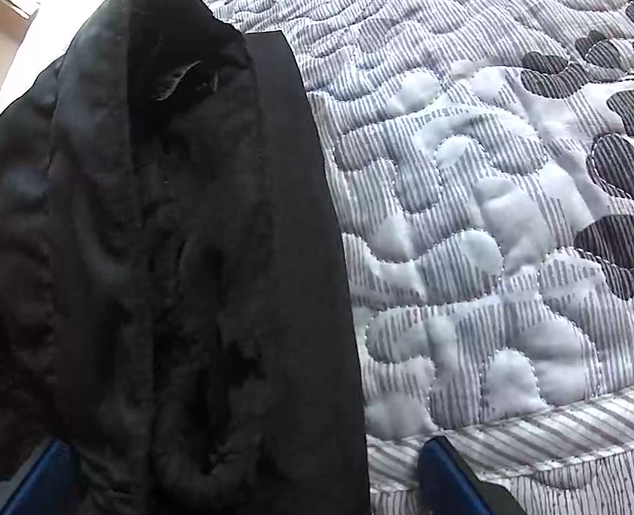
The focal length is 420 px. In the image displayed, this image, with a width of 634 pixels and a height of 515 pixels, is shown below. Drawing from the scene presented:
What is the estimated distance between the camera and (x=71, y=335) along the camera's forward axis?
2.94 inches

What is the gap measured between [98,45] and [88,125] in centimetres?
2.3

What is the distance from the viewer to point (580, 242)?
99mm

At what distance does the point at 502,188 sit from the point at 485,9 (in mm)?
77

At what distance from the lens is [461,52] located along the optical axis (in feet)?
0.425

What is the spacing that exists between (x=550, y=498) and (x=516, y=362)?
0.121ft

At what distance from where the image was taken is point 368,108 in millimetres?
144

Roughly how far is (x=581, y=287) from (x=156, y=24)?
0.124 m

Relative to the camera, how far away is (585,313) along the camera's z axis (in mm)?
92

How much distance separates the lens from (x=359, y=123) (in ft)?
0.475

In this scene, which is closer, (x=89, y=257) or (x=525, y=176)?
(x=89, y=257)

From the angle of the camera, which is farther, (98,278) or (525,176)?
(525,176)

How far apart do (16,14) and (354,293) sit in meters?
2.374

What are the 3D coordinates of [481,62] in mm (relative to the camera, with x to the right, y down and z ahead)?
(57, -68, 125)

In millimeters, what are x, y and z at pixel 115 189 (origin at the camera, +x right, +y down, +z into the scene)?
(-40, -15, 77)

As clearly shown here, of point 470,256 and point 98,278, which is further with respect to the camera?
point 470,256

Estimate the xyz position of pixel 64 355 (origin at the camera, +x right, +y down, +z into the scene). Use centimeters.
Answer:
(-5.3, 1.9, 7.5)

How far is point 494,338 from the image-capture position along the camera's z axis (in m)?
0.104

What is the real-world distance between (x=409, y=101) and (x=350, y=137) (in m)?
0.025

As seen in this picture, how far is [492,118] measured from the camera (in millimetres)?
118

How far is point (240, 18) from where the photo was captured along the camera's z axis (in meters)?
0.218
